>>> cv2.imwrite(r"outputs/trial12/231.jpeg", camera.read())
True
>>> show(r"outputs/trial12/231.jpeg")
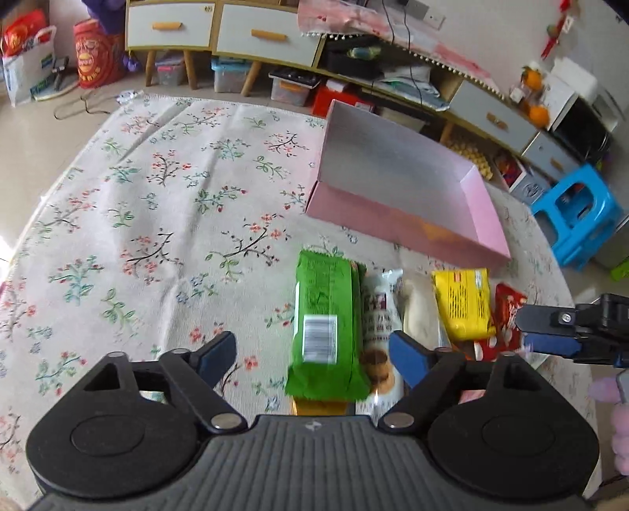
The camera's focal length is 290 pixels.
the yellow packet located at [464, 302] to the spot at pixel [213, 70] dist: 1138 mm
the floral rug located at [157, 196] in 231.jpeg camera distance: 252 mm
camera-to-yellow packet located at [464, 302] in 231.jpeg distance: 239 mm
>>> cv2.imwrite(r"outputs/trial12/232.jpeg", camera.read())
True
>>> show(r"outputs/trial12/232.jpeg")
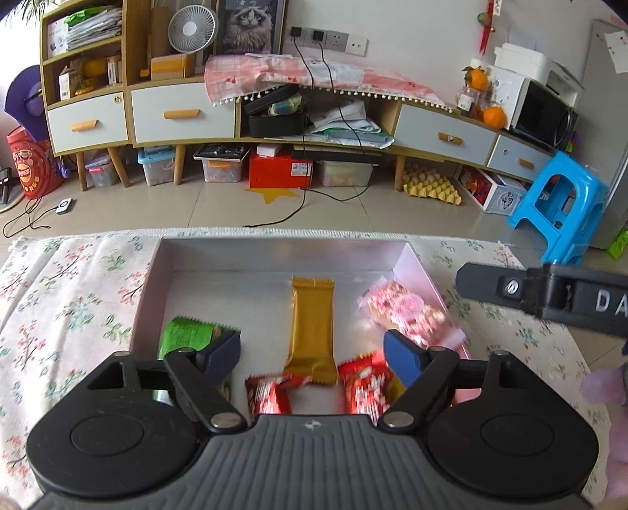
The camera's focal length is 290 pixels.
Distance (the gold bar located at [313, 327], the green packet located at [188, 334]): 102 mm
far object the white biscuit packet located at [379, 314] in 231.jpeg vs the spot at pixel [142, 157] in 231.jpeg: the spot at pixel [142, 157] in 231.jpeg
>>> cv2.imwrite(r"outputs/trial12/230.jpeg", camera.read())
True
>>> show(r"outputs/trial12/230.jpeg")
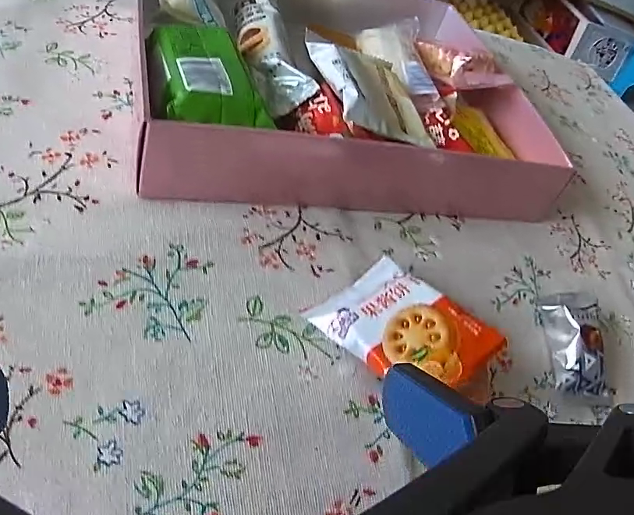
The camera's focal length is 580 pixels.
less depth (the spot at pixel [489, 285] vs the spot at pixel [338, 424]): the spot at pixel [338, 424]
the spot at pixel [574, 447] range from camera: 92 mm
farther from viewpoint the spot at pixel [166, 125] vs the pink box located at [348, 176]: the pink box located at [348, 176]
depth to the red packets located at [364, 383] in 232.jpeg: 193 mm
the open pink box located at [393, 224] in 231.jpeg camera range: 279 mm
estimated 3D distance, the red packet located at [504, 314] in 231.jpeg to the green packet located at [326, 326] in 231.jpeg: 216 mm
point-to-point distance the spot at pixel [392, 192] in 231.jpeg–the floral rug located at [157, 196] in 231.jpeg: 272 mm
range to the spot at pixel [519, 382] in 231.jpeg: 74 mm
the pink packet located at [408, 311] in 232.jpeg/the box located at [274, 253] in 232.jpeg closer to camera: the pink packet
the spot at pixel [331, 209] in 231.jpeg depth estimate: 275 mm
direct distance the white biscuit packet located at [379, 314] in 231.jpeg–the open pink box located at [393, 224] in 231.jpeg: 107 mm
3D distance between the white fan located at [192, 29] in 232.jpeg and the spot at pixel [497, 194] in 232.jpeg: 1397 mm
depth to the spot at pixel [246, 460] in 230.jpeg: 197 mm
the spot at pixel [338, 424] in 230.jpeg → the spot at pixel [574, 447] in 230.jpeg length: 134 mm
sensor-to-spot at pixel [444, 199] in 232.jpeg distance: 1145 mm
